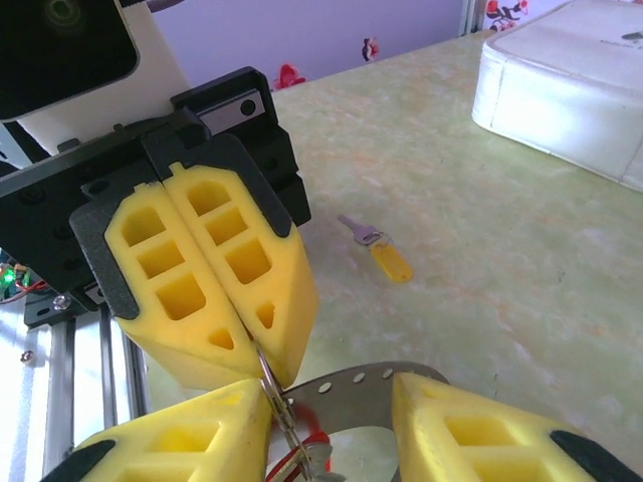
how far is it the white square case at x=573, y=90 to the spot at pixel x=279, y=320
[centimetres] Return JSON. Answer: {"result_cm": 42.1}
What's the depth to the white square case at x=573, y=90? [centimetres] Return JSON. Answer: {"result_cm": 38.4}
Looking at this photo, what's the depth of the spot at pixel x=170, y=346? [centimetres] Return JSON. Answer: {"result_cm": 9.3}
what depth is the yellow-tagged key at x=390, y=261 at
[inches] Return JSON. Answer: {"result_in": 13.9}
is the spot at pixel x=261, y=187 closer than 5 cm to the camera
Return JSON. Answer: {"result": false}
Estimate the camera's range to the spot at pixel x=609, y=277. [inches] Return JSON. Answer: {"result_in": 12.5}
